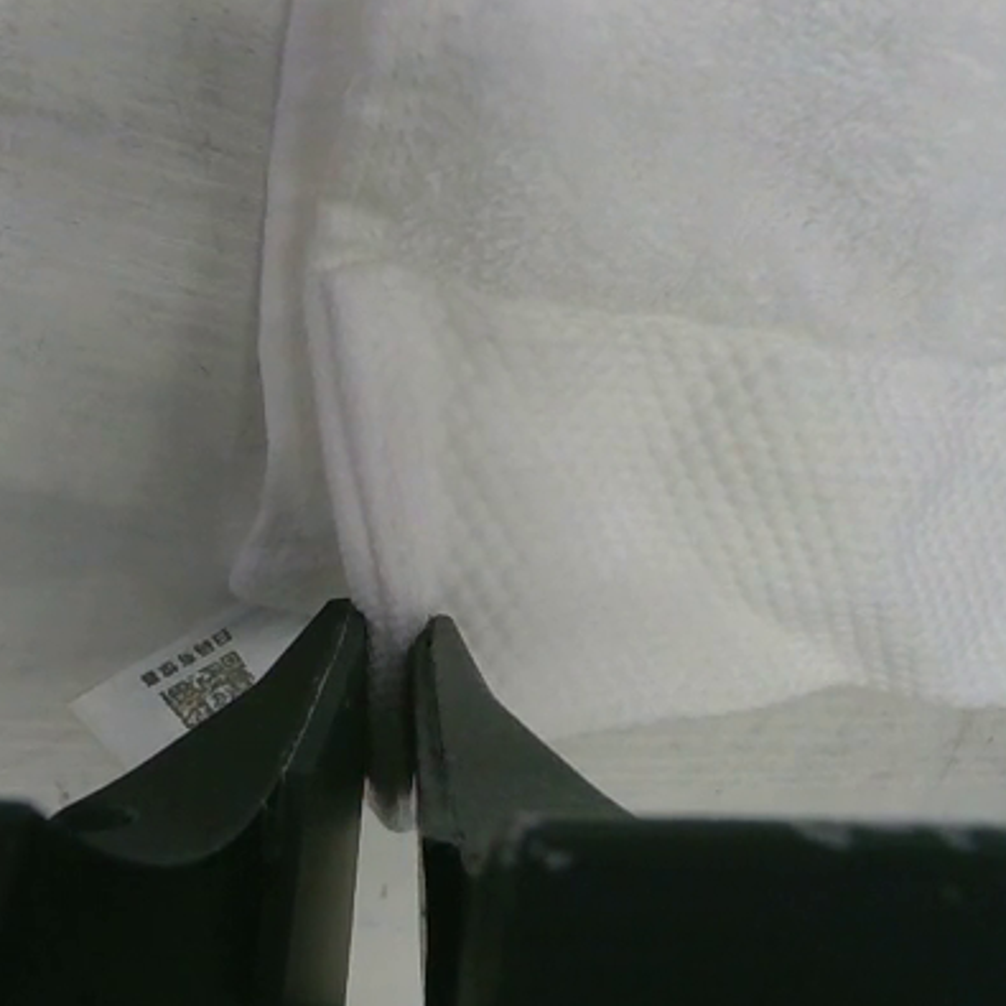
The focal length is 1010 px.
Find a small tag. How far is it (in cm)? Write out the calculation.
Position in the image: (141, 709)
Edge pixels: (99, 737), (292, 614)
Span in the image = √((292 - 99)² + (737 - 614)²) = 229 px
Physical span ≈ 3.9 cm
Distance from the camera = focal length · physical span / span in the image = 1010 · 3.9 / 229 = 17.2 cm
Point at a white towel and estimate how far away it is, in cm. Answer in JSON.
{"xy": [752, 337], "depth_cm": 16.1}
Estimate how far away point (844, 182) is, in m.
0.153
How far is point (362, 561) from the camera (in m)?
0.153
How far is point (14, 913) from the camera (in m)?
0.034
